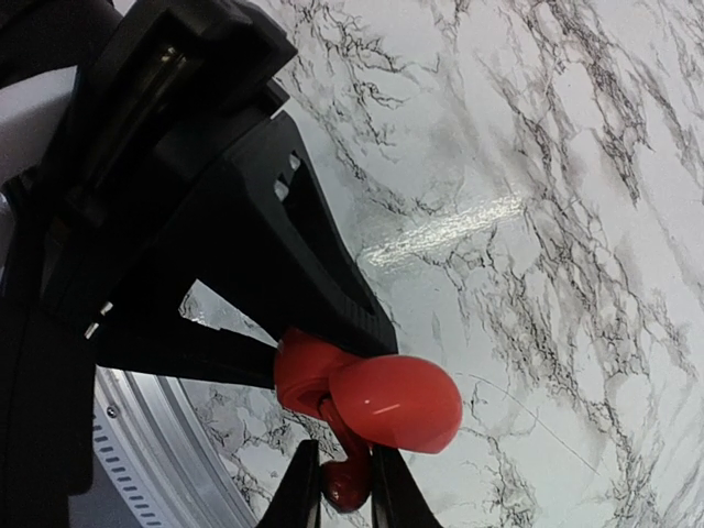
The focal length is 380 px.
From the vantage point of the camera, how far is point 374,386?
80 millimetres

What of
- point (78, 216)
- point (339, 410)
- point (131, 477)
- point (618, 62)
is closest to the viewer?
point (78, 216)

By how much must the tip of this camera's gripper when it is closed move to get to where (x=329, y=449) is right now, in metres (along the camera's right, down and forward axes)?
(-0.011, 0.086, 0.162)

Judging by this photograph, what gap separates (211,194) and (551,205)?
25.3 cm

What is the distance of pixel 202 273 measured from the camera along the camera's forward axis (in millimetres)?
73

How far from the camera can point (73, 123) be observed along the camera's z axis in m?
0.052

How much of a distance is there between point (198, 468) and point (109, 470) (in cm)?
10.0

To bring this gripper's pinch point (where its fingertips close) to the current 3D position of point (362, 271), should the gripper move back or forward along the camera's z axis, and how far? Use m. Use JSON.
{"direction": "forward", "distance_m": 0.154}

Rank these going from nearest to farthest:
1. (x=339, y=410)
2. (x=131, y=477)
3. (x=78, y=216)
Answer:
(x=78, y=216), (x=339, y=410), (x=131, y=477)

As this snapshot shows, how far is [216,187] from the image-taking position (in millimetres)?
61

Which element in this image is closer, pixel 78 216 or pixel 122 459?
pixel 78 216

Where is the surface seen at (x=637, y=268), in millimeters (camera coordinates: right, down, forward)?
(240, 6, 245)

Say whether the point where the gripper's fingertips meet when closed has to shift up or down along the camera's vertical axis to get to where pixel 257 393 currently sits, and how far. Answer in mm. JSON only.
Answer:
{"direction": "down", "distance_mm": 41}

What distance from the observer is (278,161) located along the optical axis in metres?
0.087

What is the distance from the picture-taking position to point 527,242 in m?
0.246

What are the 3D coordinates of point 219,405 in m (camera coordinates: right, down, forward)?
(-0.090, 0.105, 0.255)

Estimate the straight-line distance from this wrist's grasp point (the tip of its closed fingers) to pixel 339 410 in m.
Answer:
0.022

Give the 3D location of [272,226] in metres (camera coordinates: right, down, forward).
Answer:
(-0.013, -0.007, 0.071)

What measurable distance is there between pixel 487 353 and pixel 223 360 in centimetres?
20.9

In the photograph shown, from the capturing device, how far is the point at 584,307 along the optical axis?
248 millimetres

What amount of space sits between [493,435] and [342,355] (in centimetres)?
22.3

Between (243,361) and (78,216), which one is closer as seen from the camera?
(78,216)

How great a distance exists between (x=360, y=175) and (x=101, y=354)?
0.643 ft

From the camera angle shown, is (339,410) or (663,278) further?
(663,278)

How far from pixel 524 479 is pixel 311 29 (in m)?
0.390

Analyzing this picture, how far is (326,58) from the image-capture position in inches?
9.48

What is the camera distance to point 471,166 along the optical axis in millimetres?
243
